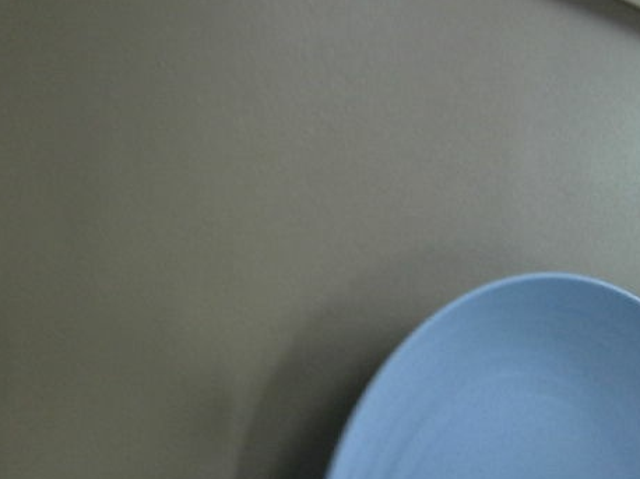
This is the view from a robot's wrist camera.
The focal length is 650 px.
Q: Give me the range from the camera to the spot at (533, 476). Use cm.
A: 25.7 centimetres
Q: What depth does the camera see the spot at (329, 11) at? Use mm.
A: 258 millimetres
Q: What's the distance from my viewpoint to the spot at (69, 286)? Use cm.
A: 19.9 centimetres
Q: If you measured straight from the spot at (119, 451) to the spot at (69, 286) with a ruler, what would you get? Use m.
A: 0.054 metres
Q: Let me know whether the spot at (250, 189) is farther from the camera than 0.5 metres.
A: no
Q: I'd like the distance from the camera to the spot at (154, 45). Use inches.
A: 8.9 inches
